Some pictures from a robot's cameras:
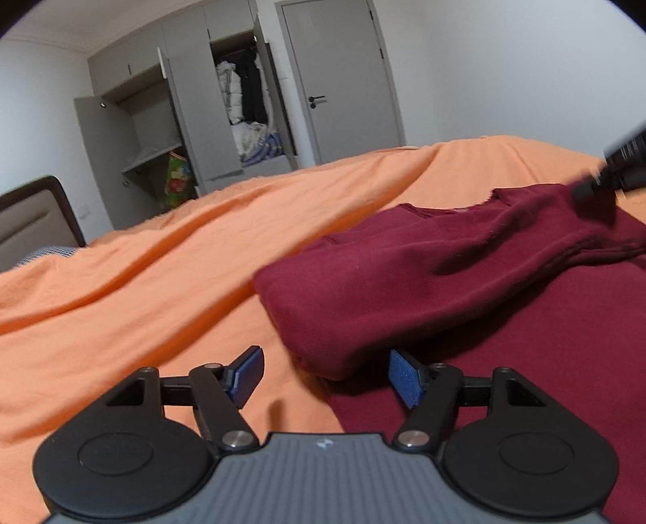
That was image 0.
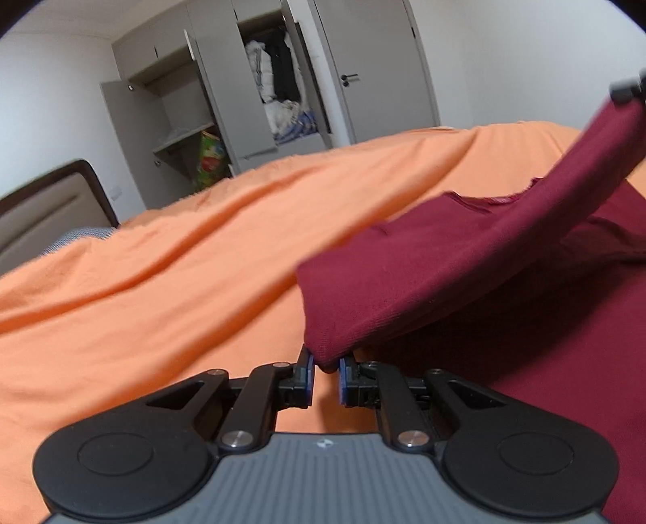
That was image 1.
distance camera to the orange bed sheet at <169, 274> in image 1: 0.38m.
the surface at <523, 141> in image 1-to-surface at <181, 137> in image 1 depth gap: 2.06m.
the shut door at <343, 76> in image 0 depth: 2.27m.
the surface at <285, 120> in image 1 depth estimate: 2.42m.
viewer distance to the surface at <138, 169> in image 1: 2.27m.
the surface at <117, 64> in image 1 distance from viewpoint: 1.89m.
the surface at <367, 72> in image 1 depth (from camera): 2.21m.
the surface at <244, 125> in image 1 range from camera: 2.40m.
